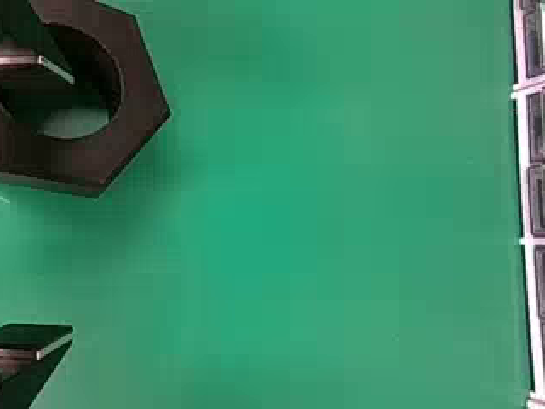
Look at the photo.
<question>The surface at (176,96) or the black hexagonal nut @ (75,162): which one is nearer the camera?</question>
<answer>The black hexagonal nut @ (75,162)</answer>
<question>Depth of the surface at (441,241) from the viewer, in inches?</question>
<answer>About 14 inches</answer>
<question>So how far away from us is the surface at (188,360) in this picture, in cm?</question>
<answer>About 23 centimetres</answer>
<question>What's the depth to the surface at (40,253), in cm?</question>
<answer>About 20 centimetres</answer>
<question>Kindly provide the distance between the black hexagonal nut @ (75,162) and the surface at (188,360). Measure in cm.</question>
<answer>About 14 centimetres</answer>
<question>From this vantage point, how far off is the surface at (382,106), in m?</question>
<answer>About 0.33 metres</answer>
